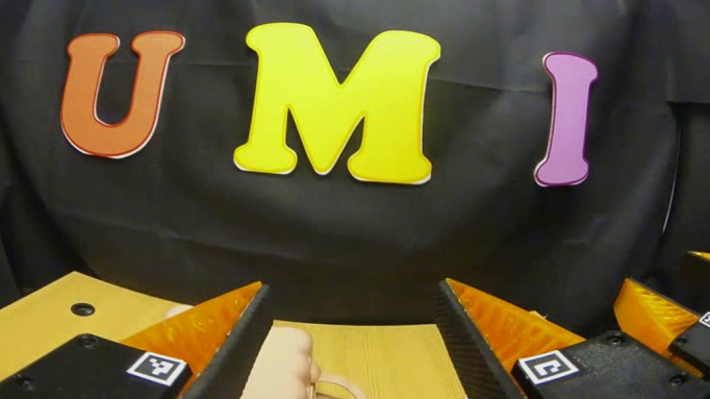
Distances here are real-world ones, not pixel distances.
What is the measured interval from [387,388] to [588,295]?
570 mm

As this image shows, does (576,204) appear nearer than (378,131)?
No

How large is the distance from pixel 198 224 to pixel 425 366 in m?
0.450

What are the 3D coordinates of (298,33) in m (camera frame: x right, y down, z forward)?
(-0.089, -0.281, 0.436)

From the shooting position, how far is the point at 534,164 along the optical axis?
53.3 centimetres

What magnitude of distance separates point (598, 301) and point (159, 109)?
1073 mm

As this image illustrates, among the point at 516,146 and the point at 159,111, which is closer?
the point at 159,111

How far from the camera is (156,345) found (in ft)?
0.259

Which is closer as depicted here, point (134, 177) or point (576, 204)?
point (134, 177)

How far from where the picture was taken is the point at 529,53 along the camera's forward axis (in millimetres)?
480

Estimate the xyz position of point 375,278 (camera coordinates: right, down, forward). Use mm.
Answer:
(34, 155, 552)

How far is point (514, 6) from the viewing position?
0.456m

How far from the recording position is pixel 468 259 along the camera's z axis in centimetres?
56.6

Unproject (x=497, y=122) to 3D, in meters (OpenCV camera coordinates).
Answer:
(0.242, -0.141, 0.507)

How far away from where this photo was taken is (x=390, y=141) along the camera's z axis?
49.2 centimetres

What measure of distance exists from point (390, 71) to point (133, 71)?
0.434 meters

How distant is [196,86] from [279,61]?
0.463 feet

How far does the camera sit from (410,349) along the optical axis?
521mm

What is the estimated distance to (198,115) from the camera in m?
0.455

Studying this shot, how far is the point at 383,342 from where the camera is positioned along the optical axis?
54.0cm

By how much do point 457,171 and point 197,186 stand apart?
42.0 centimetres
